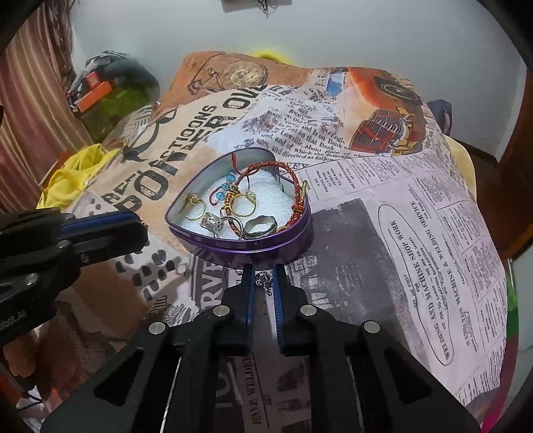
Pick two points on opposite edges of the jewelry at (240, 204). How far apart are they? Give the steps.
True size ≈ 2.0 cm
Endpoints: (229, 204), (256, 204)
Apparent size = 256 − 229 = 27 px
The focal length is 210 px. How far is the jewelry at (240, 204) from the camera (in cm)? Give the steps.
Depth = focal length × true size / apparent size = 210 × 2.0 / 27 = 15.6 cm
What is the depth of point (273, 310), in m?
0.11
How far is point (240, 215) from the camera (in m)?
0.14
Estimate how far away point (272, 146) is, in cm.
21.0
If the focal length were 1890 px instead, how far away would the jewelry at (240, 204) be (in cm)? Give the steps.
Depth = focal length × true size / apparent size = 1890 × 2.0 / 27 = 140.0 cm
